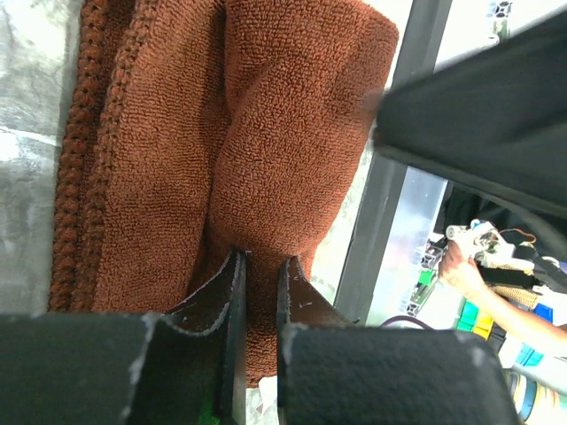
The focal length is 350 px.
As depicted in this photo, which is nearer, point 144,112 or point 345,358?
point 345,358

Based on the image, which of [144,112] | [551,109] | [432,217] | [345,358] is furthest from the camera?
[432,217]

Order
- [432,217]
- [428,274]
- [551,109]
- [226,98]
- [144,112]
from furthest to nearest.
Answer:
[428,274] → [432,217] → [226,98] → [144,112] → [551,109]

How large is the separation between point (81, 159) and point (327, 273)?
23.6 cm

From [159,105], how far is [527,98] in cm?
10.1

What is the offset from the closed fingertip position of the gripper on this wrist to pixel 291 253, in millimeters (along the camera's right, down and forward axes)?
(9, -3, -18)

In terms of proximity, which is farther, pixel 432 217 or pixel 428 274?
pixel 428 274

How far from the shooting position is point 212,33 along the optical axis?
11.5 centimetres

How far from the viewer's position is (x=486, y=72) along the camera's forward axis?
8.5 centimetres

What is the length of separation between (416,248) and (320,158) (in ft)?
2.036

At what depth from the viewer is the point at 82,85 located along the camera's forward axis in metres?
0.094

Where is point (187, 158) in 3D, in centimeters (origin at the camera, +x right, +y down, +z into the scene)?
(-3.4, -2.0, 12.3)

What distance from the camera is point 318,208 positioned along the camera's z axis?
12.9 centimetres

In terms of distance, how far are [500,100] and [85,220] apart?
0.384 feet

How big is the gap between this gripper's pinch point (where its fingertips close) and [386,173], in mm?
244

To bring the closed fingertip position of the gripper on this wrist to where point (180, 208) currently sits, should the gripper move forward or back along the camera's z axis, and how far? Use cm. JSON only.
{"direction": "back", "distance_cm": 2.4}

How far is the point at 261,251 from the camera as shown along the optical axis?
0.128 meters

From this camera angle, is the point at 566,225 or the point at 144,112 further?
the point at 566,225

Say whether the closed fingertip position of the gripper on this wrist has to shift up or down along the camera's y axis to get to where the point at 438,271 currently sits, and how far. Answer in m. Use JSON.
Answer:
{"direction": "down", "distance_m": 0.121}

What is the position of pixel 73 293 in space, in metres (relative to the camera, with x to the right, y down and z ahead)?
(-0.063, 0.024, 0.105)

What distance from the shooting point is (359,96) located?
0.118 m

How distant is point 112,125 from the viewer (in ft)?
0.323

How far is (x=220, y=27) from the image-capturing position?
0.383 ft

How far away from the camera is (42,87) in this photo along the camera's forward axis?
0.088m

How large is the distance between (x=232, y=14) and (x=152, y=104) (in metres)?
0.037

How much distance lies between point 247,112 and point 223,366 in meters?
0.079

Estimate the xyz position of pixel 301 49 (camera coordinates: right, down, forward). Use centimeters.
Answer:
(0.6, -5.0, 10.5)
